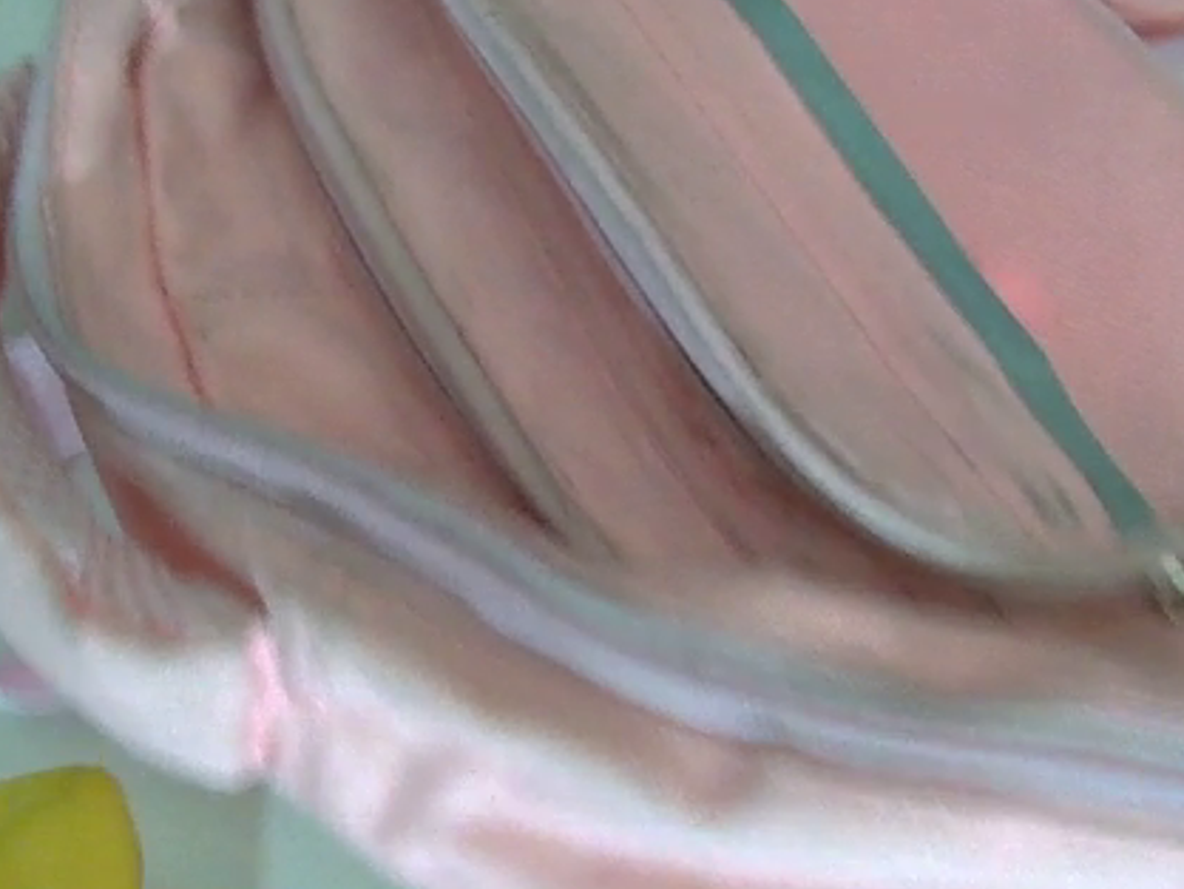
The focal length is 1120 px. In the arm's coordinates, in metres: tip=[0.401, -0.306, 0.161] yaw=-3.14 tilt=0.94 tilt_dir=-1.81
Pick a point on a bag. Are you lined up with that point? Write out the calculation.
Bag: at (787, 311)
Going straight down, the gripper lands at: (486, 878)
Offset right in the picture ≈ 0.045 m
Offset up in the picture ≈ 0.094 m
Picture right, in the arm's axes = (cos(yaw), sin(yaw)) = (cos(-3.14), sin(-3.14)) = (-1.000, -0.002)
Picture up, in the arm's axes = (-sin(yaw), cos(yaw)) = (0.002, -1.000)
Move = offset right × picture right + offset up × picture up = 0.045 × (-1.000, -0.002) + 0.094 × (0.002, -1.000) = (-0.045, -0.094) m
Target = tip + move = (0.401, -0.306) + (-0.045, -0.094) = (0.356, -0.400) m
Distance to move = √((-0.045)² + (-0.094)²) = 0.104 m
Lined up (within 0.02 m)? 0.104 ≥ 0.02, so no
